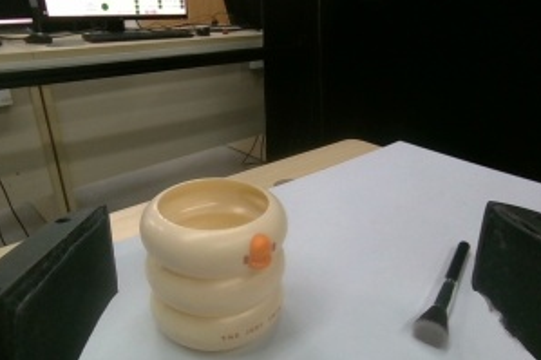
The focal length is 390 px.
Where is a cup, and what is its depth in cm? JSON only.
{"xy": [216, 263], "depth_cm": 24.0}
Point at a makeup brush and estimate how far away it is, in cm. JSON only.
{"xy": [440, 293], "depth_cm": 32.3}
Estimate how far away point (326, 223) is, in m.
0.44
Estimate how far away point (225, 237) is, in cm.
23.9
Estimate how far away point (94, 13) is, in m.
1.56
